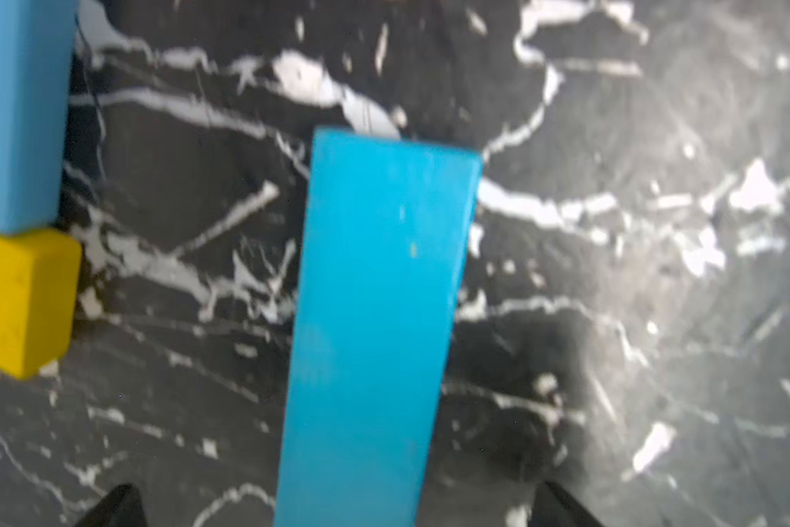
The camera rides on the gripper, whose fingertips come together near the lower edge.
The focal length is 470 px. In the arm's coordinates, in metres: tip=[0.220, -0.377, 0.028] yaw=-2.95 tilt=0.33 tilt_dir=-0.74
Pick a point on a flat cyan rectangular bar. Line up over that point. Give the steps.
Flat cyan rectangular bar: at (374, 355)
Where the gripper would land: (341, 506)
Gap right in the picture ≈ 0.007 m
Gap up in the picture ≈ 0.032 m
Picture right, in the arm's axes = (cos(yaw), sin(yaw)) = (cos(-2.95), sin(-2.95)) = (-0.982, -0.190)
Picture up, in the arm's axes = (-sin(yaw), cos(yaw)) = (0.190, -0.982)
Move = gap right · picture right + gap up · picture up = 0.007 · (-0.982, -0.190) + 0.032 · (0.190, -0.982) = (-0.001, -0.033) m
Goal = tip + move = (0.220, -0.377) + (-0.001, -0.033) = (0.219, -0.410) m
Length of the move = √((-0.001)² + (-0.033)²) = 0.033 m
Lined up before the move (within 0.02 m)? 0.033 ≥ 0.02, so no
